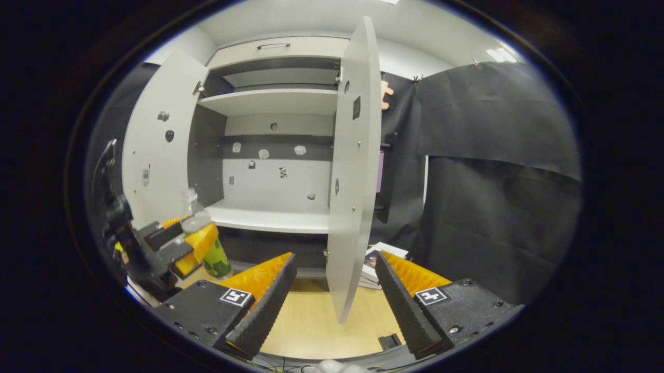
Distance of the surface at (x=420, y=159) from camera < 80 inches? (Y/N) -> Y
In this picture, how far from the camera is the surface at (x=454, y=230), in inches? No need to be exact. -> ~27 inches
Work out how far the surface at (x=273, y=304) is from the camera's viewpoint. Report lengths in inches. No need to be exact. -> ~3 inches
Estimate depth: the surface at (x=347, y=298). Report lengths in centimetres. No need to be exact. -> ~24 centimetres
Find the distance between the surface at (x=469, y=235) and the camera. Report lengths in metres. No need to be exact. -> ~0.61 metres
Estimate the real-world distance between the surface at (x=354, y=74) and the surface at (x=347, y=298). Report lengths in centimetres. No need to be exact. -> ~46 centimetres
